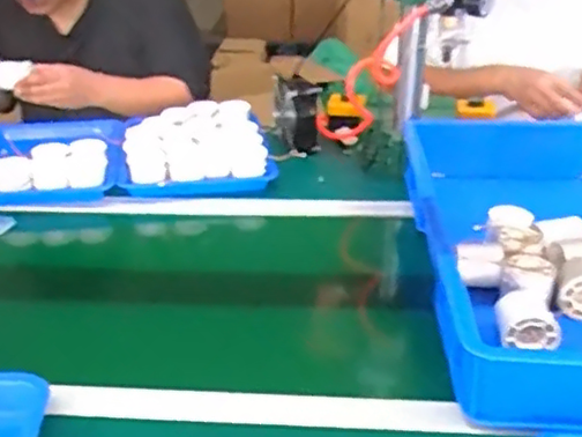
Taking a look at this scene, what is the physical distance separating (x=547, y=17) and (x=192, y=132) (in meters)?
0.755

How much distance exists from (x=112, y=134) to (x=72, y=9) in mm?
388

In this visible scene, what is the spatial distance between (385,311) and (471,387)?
63.6 cm

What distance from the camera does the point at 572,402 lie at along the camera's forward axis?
67.8cm

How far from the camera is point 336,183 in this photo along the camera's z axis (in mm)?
1216

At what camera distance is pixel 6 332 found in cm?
109.0

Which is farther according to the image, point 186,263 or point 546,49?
point 546,49

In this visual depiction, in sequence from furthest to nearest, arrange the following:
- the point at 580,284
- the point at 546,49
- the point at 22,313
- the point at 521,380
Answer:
the point at 546,49
the point at 22,313
the point at 580,284
the point at 521,380

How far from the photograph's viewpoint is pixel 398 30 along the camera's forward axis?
42.07 inches

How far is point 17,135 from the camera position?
1247 millimetres

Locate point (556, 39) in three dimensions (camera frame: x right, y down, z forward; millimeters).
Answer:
(521, -352, 1492)

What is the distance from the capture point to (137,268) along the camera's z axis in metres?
1.134

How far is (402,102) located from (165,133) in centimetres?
37.7

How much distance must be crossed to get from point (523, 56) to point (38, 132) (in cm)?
96.0

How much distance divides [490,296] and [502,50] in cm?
81.1

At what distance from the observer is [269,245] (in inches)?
45.31

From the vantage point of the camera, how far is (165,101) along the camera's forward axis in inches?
59.18

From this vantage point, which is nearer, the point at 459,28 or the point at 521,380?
the point at 521,380

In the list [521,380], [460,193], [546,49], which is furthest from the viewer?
[546,49]

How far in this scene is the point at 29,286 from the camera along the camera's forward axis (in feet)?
3.375

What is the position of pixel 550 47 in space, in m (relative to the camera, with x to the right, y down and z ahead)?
(0.513, -0.338, 1.502)

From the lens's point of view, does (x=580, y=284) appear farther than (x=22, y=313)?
No

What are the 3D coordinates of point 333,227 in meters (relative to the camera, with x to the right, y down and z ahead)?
(0.066, 0.014, 1.167)
